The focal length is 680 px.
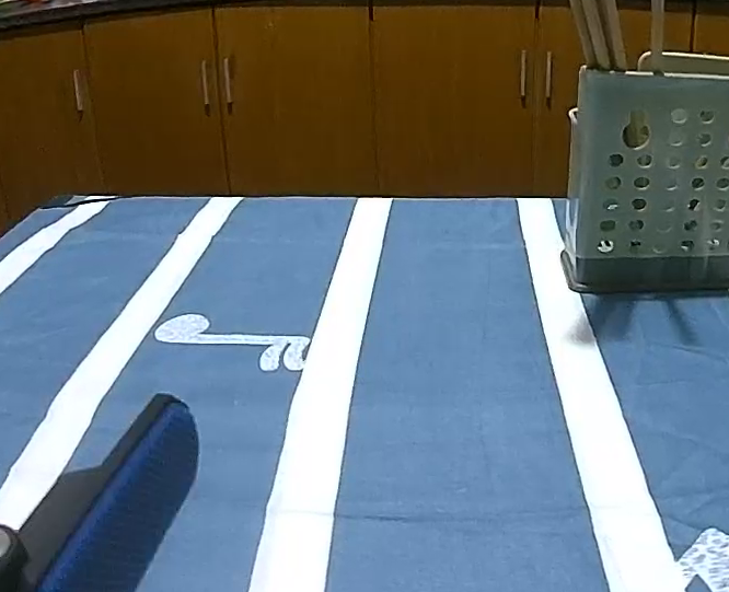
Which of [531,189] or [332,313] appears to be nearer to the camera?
[332,313]

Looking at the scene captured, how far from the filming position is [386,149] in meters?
1.59

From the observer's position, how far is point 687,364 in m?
0.33

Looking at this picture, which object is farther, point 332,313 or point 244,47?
point 244,47

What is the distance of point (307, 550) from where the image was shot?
0.822 feet

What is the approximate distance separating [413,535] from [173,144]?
5.103ft

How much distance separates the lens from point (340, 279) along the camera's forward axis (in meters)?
0.45

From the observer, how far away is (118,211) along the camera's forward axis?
56.5cm

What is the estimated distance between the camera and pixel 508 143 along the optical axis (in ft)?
5.05

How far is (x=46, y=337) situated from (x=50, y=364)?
34mm

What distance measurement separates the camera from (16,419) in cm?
32.0

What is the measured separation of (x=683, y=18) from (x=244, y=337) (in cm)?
139.4

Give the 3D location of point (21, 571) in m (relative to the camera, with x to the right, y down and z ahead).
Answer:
(-0.046, 0.037, 0.075)

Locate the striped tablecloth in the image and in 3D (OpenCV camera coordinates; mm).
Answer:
[432,376], at (35, 42, 346)

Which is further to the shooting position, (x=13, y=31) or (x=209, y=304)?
(x=13, y=31)

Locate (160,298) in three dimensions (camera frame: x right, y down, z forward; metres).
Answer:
(-0.136, 0.004, 0.432)

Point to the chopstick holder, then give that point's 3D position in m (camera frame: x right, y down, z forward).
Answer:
(673, 182), at (0.185, -0.067, 0.369)

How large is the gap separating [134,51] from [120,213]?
1.17m

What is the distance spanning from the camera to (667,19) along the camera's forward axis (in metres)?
1.33
